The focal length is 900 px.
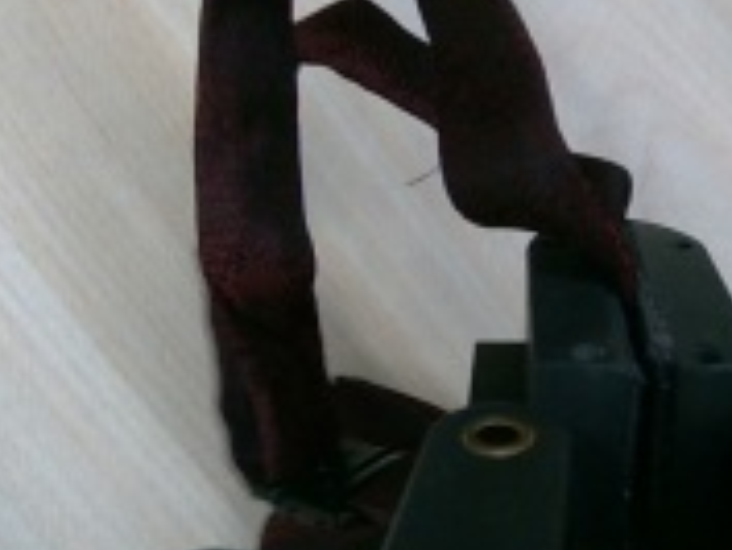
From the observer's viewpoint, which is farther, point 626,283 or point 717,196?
point 717,196

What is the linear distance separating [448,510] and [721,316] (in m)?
0.035

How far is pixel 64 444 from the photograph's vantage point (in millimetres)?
178

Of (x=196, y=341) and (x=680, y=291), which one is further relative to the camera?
(x=196, y=341)

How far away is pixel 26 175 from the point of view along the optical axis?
17.9cm

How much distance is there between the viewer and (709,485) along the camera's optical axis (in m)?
0.076

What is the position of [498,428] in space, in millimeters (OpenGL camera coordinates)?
(11, -13, -75)

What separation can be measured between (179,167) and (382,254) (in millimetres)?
42

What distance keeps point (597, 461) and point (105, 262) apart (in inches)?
4.84

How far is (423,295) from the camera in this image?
0.182 metres

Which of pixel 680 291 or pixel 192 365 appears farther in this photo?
pixel 192 365

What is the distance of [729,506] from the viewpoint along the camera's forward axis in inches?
2.99

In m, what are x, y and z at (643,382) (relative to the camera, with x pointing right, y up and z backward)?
(0.025, -0.010, -0.077)

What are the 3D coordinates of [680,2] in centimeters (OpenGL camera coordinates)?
(6.9, 6.0, -18.7)

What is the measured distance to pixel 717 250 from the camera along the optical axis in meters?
0.186

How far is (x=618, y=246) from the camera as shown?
9.4cm

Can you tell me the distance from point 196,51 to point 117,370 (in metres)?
0.062

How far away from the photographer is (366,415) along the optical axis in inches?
6.85

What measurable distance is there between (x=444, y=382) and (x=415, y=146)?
0.157 ft

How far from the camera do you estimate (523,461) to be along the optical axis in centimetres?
7.0

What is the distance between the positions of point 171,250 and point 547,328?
0.110 m
